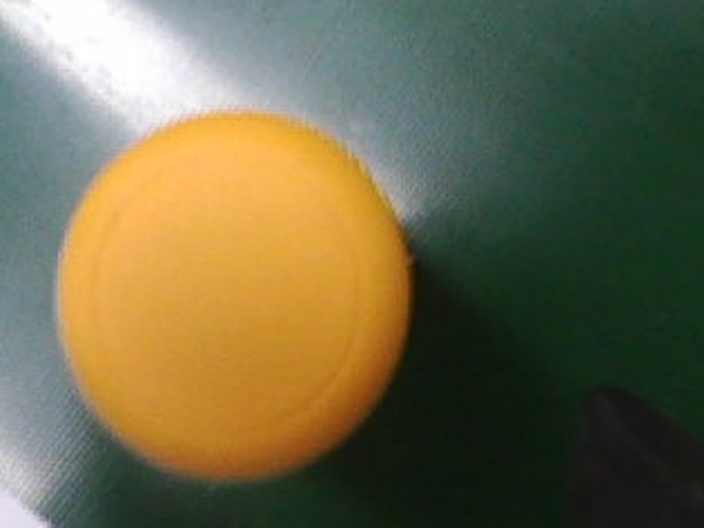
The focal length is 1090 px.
The yellow button is roughly 38 millimetres across.
